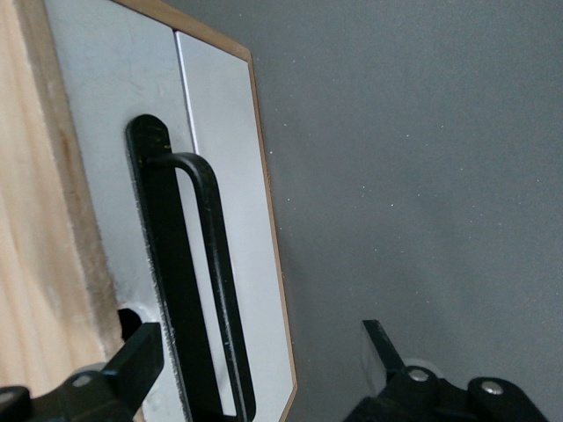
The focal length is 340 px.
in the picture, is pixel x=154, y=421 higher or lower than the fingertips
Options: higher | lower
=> lower
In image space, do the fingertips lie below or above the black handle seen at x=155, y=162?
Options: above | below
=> below
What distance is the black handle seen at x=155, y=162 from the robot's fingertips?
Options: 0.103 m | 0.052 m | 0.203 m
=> 0.103 m
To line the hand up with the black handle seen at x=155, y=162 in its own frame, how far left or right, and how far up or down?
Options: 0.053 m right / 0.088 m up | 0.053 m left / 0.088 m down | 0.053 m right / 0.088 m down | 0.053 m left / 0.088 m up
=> 0.053 m left / 0.088 m up
